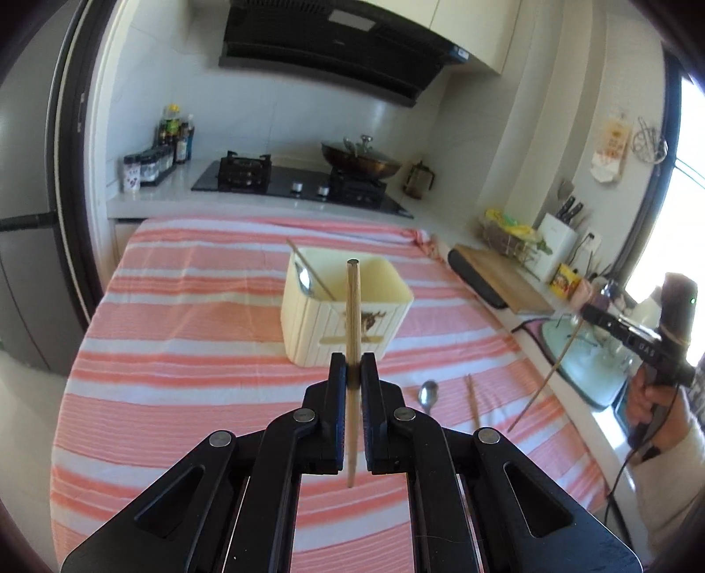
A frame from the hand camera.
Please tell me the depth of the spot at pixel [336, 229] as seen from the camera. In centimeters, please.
Roughly 73.0 cm.

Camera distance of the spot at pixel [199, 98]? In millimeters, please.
I'd estimate 794 mm.

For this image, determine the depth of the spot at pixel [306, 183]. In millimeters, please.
It's 927 mm away.

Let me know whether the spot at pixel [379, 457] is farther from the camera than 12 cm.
No.

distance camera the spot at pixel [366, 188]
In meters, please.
I'd say 0.959 m.

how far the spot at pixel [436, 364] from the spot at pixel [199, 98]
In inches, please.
I get 49.7 in.

